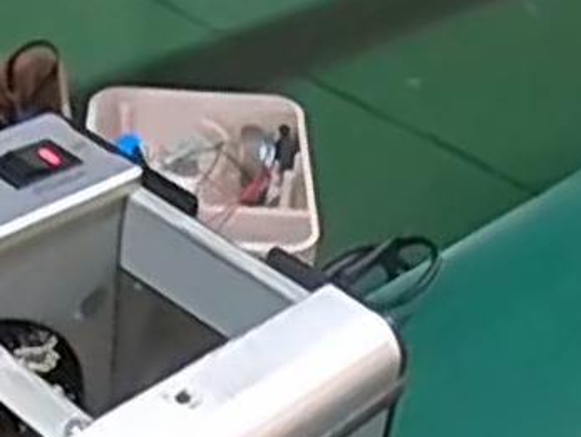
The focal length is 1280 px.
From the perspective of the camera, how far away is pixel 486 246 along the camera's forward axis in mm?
603

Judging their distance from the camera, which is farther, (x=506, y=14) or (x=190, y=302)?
(x=506, y=14)

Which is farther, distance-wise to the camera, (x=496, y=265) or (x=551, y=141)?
(x=551, y=141)

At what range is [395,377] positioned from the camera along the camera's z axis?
0.936 feet

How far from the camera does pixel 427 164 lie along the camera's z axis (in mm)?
680

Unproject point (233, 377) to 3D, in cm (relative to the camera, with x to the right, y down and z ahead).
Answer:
(-1.2, 3.3, 26.4)

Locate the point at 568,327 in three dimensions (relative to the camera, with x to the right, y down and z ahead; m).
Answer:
(0.127, 0.050, 0.594)

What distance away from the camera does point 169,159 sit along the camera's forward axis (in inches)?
22.38

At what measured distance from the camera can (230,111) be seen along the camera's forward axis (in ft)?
1.906

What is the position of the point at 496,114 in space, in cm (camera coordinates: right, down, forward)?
(13.2, -6.7, 84.1)

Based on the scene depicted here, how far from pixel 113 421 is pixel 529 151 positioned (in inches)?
24.94

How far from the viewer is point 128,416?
0.812ft

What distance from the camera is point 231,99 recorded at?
0.584 metres

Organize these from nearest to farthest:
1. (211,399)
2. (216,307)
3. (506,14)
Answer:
(211,399), (216,307), (506,14)

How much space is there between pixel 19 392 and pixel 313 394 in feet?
0.208

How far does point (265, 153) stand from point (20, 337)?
0.863 ft

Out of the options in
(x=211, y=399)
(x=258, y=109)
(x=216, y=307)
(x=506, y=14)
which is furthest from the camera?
(x=506, y=14)

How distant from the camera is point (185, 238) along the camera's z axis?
0.313 metres

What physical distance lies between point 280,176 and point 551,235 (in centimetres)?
12.9

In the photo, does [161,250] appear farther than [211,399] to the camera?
Yes

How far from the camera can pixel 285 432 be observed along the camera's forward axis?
0.265m

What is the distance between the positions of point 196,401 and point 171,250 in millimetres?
70

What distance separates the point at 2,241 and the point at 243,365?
6.9 centimetres
